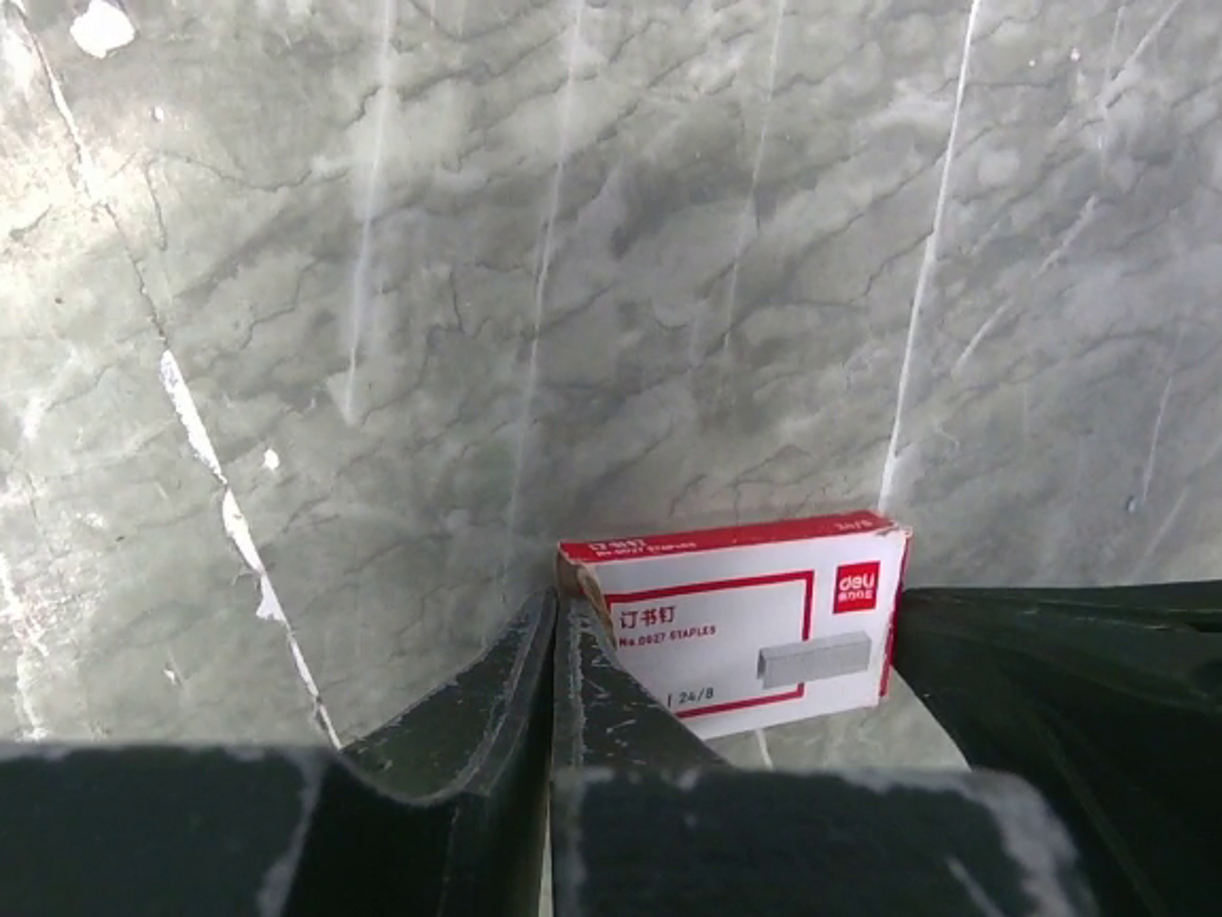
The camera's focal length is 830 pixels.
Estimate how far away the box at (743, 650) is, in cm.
16.6
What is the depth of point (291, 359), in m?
0.127
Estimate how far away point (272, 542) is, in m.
0.134
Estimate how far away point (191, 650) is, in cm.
13.4
